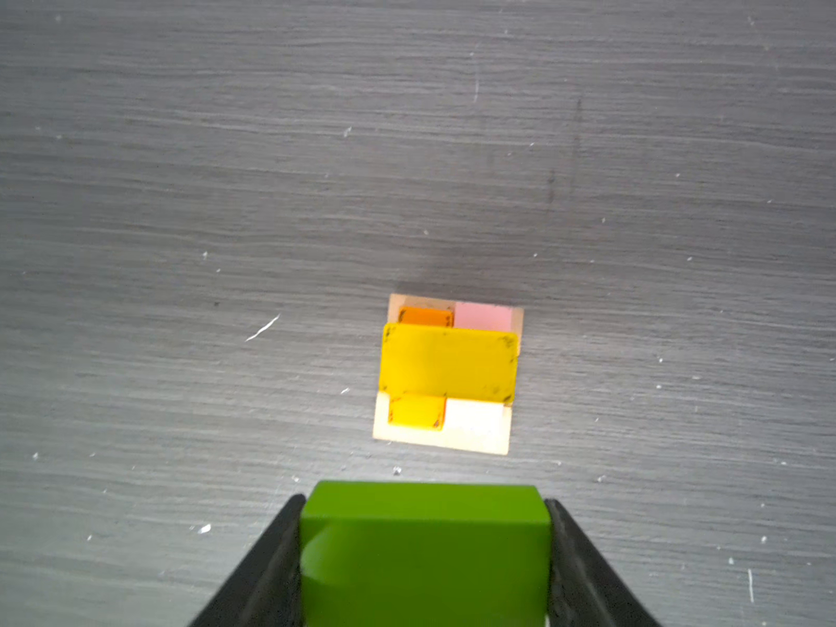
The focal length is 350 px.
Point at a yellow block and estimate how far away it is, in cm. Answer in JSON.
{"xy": [445, 362], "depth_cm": 14.9}
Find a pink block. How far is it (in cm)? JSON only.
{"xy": [477, 316], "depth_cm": 18.0}
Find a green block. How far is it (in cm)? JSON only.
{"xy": [414, 554], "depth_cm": 8.3}
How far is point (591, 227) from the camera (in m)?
0.209
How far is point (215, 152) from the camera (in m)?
0.220
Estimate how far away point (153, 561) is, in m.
0.211
